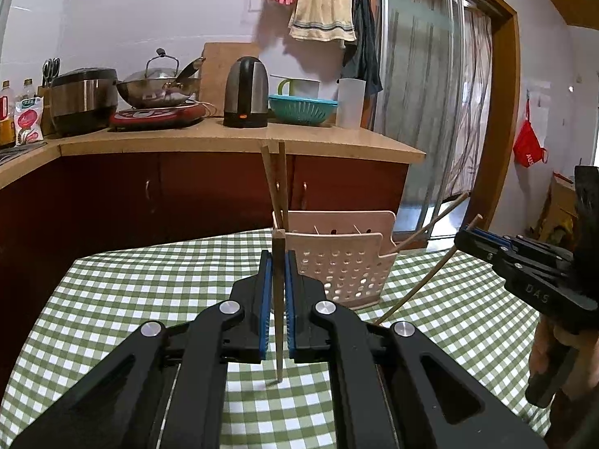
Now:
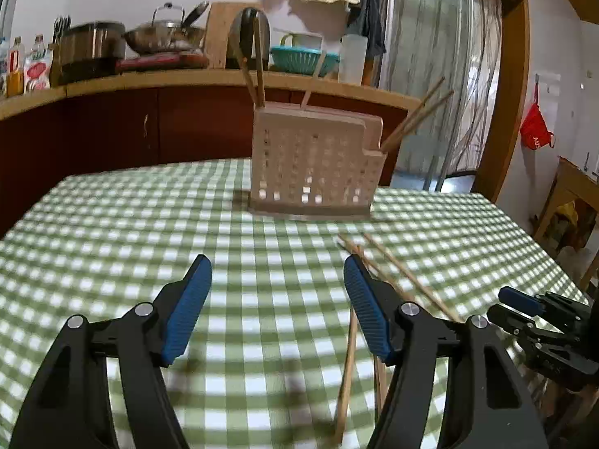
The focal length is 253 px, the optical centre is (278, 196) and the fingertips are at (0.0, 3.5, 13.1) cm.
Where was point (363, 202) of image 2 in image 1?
[374, 292]
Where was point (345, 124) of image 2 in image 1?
[364, 237]
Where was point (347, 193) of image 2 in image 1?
[362, 289]
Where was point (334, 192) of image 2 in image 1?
[351, 291]
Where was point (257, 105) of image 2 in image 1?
[281, 226]
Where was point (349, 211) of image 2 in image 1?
[362, 302]
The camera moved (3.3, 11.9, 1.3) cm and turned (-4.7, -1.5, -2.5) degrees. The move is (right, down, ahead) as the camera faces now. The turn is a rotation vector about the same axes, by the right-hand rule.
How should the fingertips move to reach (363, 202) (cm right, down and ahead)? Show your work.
Same point in image 1: (374, 292)
Lens distortion: too large to triangulate
Estimated depth ≈ 35.2 cm
Right of the camera ≈ 12.2 cm
Down from the camera ≈ 0.9 cm
Offset = (right, down, depth) − fingertips = (12.2, 0.9, 35.2) − (0.0, 3.5, 13.1) = (12.2, -2.6, 22.1) cm
If I closed now, would that point be between the fingertips? no
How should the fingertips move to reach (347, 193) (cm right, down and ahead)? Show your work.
Same point in image 1: (362, 289)
Lens distortion: too large to triangulate
Estimated depth ≈ 34.0 cm
Right of the camera ≈ 9.6 cm
Down from the camera ≈ -0.4 cm
Offset = (right, down, depth) − fingertips = (9.6, -0.4, 34.0) − (0.0, 3.5, 13.1) = (9.6, -3.9, 20.9) cm
If I closed now, would that point be between the fingertips? no
